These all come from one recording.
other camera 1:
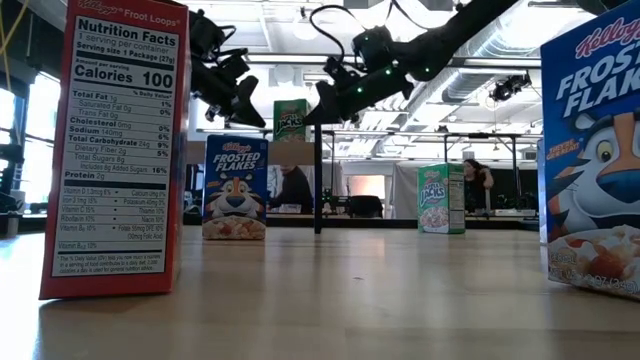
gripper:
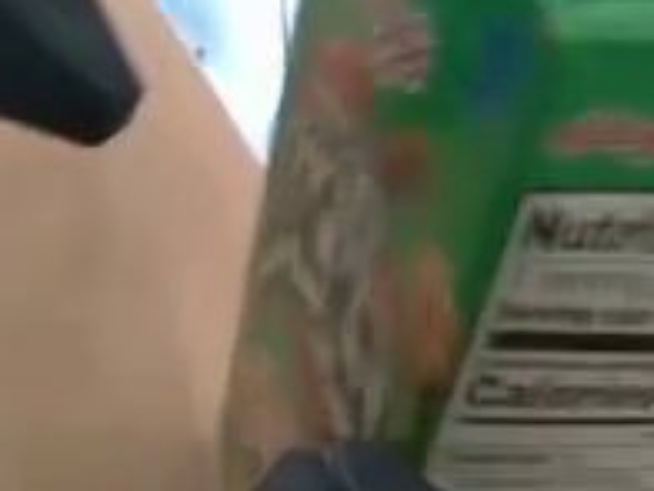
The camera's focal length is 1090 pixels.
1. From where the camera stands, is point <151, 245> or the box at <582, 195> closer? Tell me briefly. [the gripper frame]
The box at <582, 195>, by the look of it.
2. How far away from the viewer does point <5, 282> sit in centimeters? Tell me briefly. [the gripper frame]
Close to 22.5 cm.
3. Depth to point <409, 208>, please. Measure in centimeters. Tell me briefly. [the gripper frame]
10.4 cm or so.
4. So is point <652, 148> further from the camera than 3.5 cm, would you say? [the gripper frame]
yes
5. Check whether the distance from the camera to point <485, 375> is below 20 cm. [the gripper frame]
yes
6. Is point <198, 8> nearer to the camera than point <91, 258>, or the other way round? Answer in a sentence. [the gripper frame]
That's point <91, 258>.
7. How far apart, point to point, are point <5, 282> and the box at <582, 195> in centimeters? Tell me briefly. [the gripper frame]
About 16.5 cm, straight-line.
